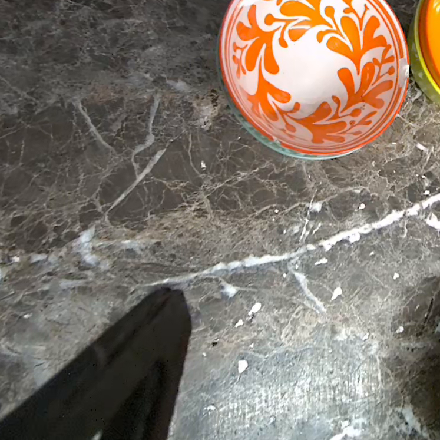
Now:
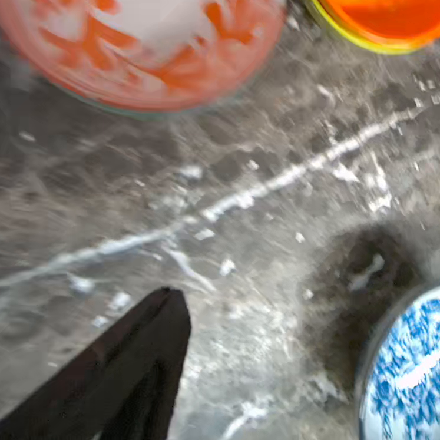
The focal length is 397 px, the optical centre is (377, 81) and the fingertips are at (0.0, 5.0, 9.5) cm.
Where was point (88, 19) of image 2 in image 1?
[260, 78]
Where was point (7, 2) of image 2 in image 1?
[227, 67]
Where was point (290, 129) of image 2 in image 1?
[391, 178]
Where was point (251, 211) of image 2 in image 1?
[357, 246]
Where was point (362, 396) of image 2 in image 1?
out of view
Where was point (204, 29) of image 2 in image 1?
[339, 91]
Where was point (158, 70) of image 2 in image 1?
[305, 121]
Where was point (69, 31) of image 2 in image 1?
[251, 87]
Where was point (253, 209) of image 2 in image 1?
[359, 244]
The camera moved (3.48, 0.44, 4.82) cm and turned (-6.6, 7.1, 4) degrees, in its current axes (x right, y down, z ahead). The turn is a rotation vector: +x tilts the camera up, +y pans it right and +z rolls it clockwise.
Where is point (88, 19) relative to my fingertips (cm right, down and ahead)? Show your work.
Match in image 1: (260, 78)
Lens distortion: small
Without the rotation = (260, 78) rotated by (6.6, -7.1, -4) degrees = (202, 41)
Disparity in x = 202 - 88 = 114 px
Pixels from centre = 202 - 377 = -175 px
Depth = (focal length × move right - pixels from centre × move ahead) / disparity = (397 × 3.48 - (-175) × 4.82) / 114 = (1381.56 - (-843.5)) / 114 = 2225.06 / 114 = 19.5 cm
Right of the camera = (x - centre x) × depth / focal length = (88 - 377) × 19.5 / 397 = -14.2 cm
Down from the camera = (y - centre y) × depth / focal length = (19 - 81) × 19.5 / 397 = -3.0 cm
From the fingertips = (right, down, depth) - fingertips = (-14.2, -3.0, 19.5) - (0.0, 5.0, 9.5) = (-14.2, -8.0, 10.0) cm
Would the fingertips close on that exact spot? no
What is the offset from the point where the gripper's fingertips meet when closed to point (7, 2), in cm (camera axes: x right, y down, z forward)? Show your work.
Match in image 1: (227, 67)
Lens distortion: small
Without the rotation = (227, 67) rotated by (6.6, -7.1, -4) degrees = (164, 32)
Disparity in x = 164 - 7 = 157 px
Pixels from centre = 164 - 377 = -213 px
Depth = (focal length × move right - pixels from centre × move ahead) / disparity = (397 × 3.48 - (-213) × 4.82) / 157 = (1381.56 - (-1026.66)) / 157 = 2408.22 / 157 = 15.3 cm
Right of the camera ≈ -14.3 cm
Down from the camera ≈ -2.9 cm
From the fingertips = (right, down, depth) - fingertips = (-14.3, -2.9, 15.3) - (0.0, 5.0, 9.5) = (-14.3, -7.9, 5.8) cm
Would the fingertips close on that exact spot? no
